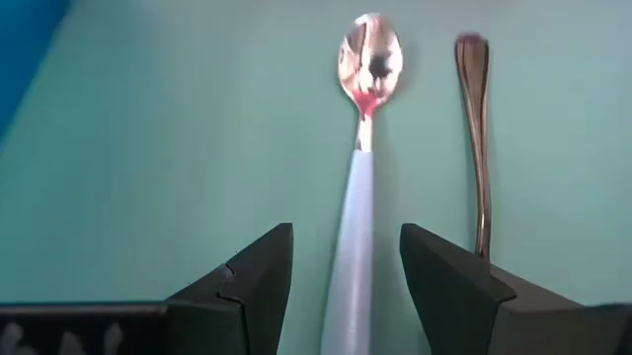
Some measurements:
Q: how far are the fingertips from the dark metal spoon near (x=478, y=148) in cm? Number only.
7.1

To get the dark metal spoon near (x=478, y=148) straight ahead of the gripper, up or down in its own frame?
up

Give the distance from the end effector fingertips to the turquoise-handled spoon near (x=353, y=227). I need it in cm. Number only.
0.8

